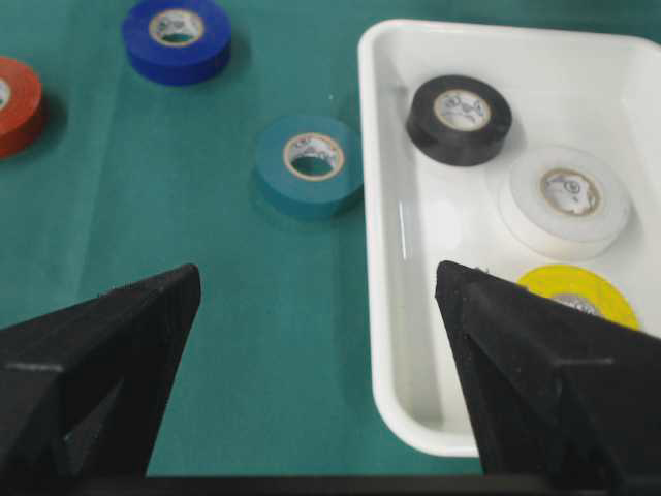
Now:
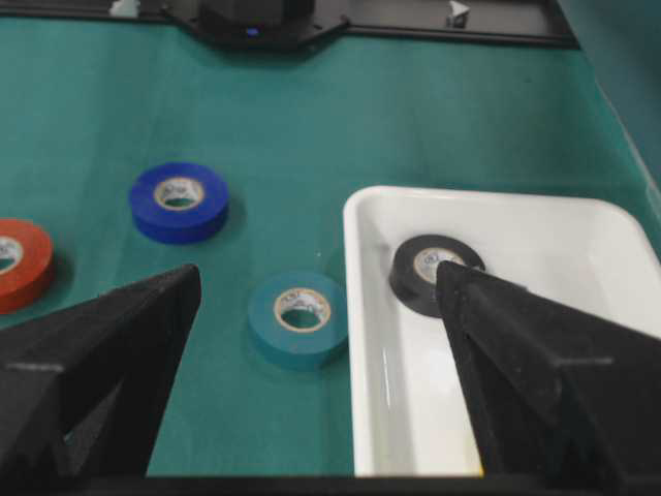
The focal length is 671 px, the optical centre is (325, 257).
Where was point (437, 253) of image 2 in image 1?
[459, 96]
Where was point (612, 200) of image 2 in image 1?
[652, 38]
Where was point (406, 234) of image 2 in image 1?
[426, 74]
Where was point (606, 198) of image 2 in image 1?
[645, 35]
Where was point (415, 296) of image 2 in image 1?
[434, 142]
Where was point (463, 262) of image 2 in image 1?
[487, 106]
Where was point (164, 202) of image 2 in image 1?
[161, 37]
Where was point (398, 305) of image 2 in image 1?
[415, 152]
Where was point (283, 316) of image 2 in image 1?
[293, 164]
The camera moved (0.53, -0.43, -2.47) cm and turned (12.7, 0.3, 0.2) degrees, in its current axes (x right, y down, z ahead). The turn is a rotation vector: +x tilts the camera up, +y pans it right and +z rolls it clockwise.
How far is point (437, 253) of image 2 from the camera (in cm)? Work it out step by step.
Match in image 1: (459, 96)
Lens distortion: small
With the camera's turn undone = (459, 96) rotated by (-12.7, -0.3, -0.2) degrees = (451, 247)
Parallax in x = 451 - 437 = 14 px
Pixels from centre = 451 - 325 = 126 px
Depth = (focal length · move right - pixels from centre · move ahead) / parallax = (671 · 0.53 - 126 · (-2.47)) / 14 = (355.63 - (-311.22)) / 14 = 666.85 / 14 = 47.6 cm
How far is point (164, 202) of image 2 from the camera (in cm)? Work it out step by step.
Match in image 1: (161, 37)
Lens distortion: small
With the camera's turn undone = (161, 37) rotated by (-12.7, -0.3, -0.2) degrees = (164, 193)
Parallax in y = 193 - 202 = -9 px, too small to triangulate
Depth ≈ 50.3 cm
